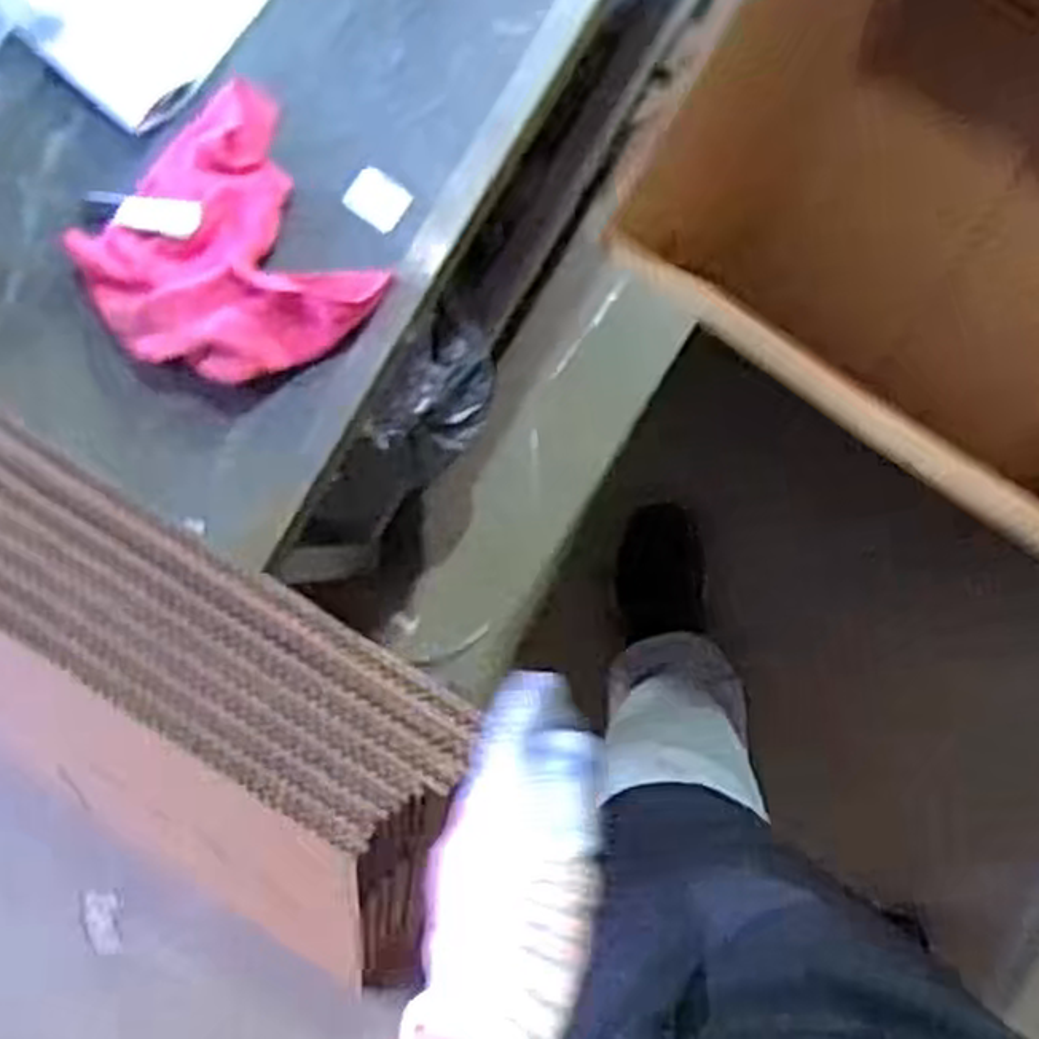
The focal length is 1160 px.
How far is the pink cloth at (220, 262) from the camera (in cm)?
80.8
